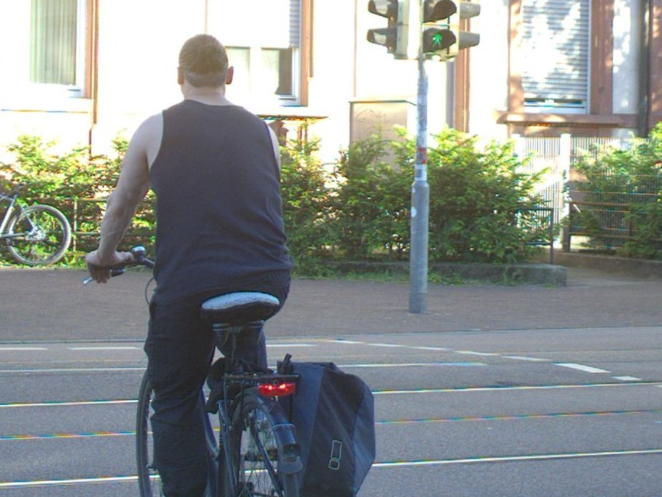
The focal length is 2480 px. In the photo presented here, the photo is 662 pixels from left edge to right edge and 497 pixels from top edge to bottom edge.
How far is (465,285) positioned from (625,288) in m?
1.64

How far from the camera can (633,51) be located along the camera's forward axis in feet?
101

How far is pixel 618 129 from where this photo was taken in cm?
3072

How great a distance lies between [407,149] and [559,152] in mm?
1600

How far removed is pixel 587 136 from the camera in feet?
100.0

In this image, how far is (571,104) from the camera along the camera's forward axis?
3062cm

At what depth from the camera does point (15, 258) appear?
85.6 feet

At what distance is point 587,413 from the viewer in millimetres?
14004

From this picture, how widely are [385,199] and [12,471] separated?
1488 centimetres

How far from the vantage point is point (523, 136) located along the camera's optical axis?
2997cm

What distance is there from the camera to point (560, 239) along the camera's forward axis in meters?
25.7

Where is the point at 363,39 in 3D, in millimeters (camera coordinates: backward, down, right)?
(-28946, -2424, 379)

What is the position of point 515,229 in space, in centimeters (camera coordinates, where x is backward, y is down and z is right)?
(-2545, -19, 189)

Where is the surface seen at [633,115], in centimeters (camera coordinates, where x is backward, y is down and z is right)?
(-3073, -164, 375)

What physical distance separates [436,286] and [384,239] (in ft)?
10.7

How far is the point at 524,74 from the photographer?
2997cm

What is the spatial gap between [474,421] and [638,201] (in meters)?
14.4

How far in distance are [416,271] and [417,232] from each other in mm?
403
